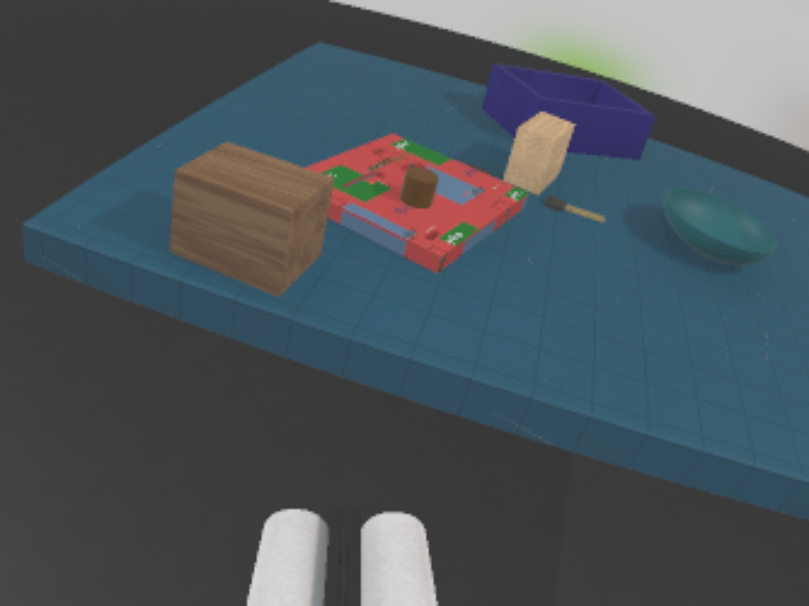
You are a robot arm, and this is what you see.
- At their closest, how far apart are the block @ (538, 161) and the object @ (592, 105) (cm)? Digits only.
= 3
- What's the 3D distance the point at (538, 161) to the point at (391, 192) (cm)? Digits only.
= 15
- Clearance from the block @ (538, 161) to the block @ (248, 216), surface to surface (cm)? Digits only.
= 22
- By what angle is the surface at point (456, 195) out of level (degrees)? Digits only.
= 0
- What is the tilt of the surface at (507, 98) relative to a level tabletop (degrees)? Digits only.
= 90
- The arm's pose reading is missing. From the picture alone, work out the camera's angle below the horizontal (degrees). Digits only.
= 33
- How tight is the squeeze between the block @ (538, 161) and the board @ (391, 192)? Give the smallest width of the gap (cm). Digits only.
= 3
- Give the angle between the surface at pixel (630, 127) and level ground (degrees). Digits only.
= 89
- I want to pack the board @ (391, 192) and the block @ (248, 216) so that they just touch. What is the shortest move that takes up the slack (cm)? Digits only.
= 4
